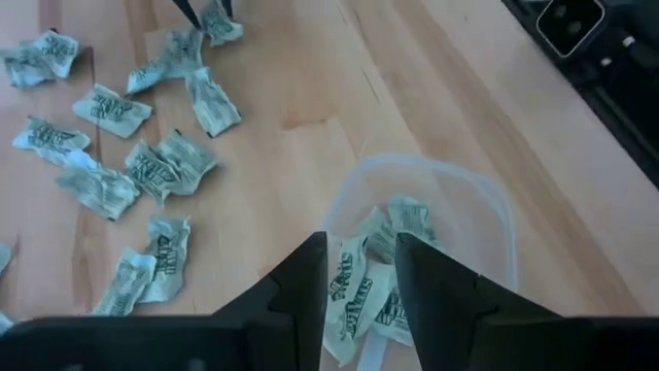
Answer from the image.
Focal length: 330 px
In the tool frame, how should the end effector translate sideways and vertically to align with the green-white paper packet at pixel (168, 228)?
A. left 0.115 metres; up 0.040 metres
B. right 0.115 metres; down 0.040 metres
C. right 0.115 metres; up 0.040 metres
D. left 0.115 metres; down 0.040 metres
D.
